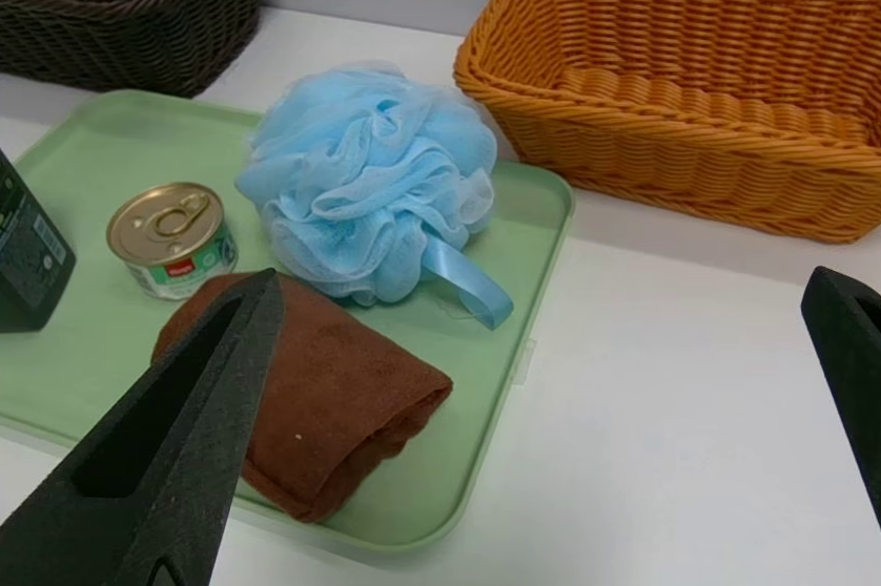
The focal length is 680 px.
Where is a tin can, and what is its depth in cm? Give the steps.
Pixel: (169, 239)
Opposite edges: (128, 267), (222, 210)
Span in the image = √((222 − 128)² + (267 − 210)²) = 110 px
True span ≈ 5.9 cm
Depth = focal length × true span ÷ span in the image = 680 × 5.9 ÷ 110 = 36.5 cm
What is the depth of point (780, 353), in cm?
36.6
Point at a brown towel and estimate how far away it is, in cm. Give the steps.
Pixel: (352, 395)
Opposite edges: (261, 492), (368, 327)
Span in the image = √((368 − 261)² + (492 − 327)²) = 197 px
True span ≈ 8.6 cm
Depth = focal length × true span ÷ span in the image = 680 × 8.6 ÷ 197 = 29.7 cm
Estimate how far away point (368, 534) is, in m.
0.31
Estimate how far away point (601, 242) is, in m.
0.42
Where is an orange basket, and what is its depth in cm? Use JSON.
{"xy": [758, 98], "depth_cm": 49.0}
